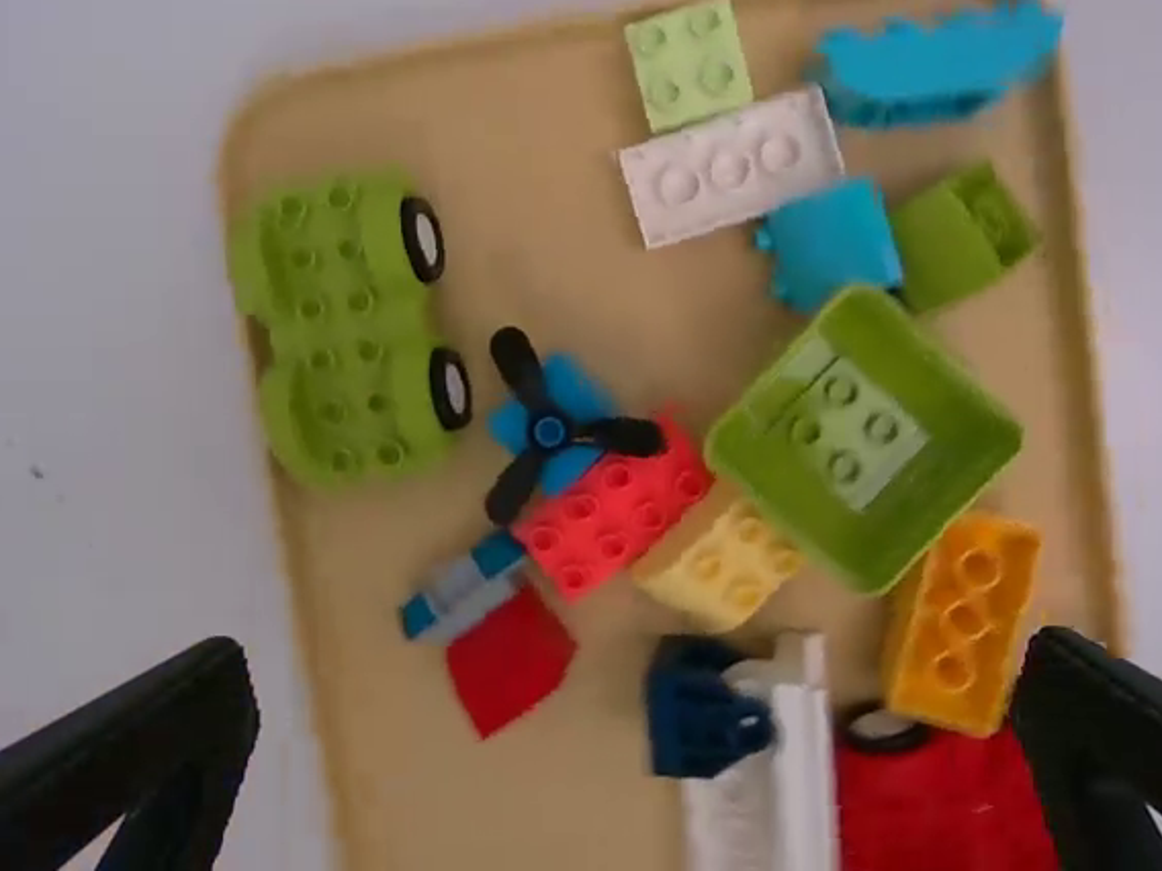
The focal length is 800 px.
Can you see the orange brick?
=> yes
